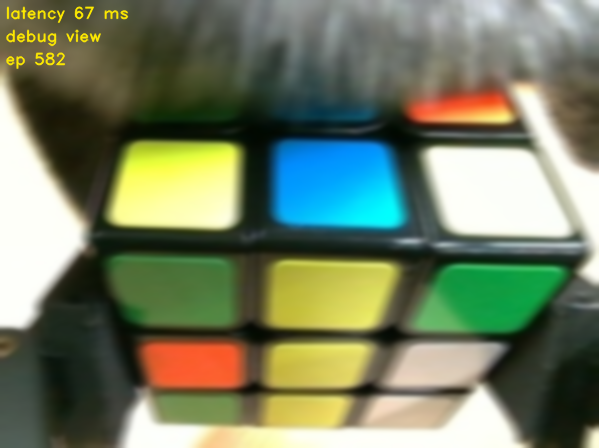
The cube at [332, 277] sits 7 centimetres from the camera.
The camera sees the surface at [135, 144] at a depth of 7 centimetres.
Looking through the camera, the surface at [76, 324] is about 7 centimetres away.
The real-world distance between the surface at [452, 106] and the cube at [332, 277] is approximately 3 centimetres.
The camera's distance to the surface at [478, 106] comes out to 8 centimetres.
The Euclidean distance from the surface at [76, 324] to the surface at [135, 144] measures 3 centimetres.
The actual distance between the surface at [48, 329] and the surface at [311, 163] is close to 4 centimetres.
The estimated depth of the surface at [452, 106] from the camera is 8 centimetres.
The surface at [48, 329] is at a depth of 7 centimetres.
